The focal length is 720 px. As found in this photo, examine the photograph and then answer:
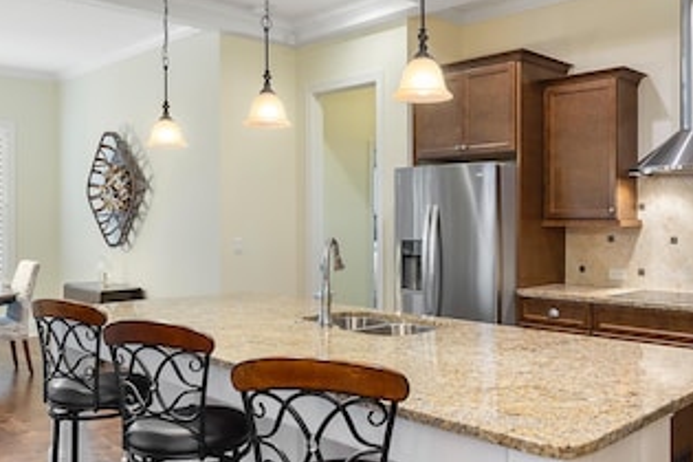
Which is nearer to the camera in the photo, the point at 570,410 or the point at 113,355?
the point at 570,410

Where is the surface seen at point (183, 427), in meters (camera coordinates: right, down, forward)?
(-0.52, 0.64, 2.42)

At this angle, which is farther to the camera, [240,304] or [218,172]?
[218,172]

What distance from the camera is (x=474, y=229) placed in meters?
4.52

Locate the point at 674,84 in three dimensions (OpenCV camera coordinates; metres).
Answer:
(1.98, -0.88, 4.16)

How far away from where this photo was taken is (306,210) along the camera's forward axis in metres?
6.29

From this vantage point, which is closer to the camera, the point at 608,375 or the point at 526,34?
the point at 608,375

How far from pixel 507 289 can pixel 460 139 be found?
108cm

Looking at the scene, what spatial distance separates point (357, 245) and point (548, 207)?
241cm

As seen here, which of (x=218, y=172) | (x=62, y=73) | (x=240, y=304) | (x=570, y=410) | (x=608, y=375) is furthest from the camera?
(x=62, y=73)

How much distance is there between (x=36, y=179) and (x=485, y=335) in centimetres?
690

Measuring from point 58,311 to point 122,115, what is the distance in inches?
181

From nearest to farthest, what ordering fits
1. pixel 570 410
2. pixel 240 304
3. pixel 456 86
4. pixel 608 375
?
pixel 570 410 → pixel 608 375 → pixel 240 304 → pixel 456 86

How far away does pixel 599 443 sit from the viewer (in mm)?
1474

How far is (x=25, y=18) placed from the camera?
6.07m

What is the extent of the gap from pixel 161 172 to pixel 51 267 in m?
2.62

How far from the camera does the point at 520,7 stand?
496cm

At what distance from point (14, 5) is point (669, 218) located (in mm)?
4956

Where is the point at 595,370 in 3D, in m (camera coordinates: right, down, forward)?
(0.75, 0.42, 2.10)

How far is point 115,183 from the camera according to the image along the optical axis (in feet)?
23.5

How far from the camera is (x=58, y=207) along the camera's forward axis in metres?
8.49

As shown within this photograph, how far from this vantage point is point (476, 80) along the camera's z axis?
15.4ft

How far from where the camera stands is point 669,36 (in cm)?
417
